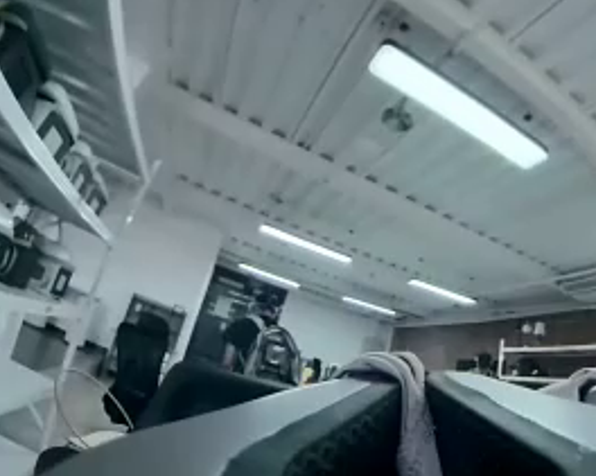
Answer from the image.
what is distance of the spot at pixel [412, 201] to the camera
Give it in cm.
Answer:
329.1 centimeters
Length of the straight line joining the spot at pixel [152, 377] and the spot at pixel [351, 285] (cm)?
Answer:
295.1 centimeters
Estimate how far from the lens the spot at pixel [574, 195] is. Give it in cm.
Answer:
223.4 centimeters
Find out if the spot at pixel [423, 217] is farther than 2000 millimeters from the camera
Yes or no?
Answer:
yes
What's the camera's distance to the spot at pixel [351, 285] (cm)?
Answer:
485.1 centimeters
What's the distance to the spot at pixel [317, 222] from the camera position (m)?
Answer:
4.479 meters
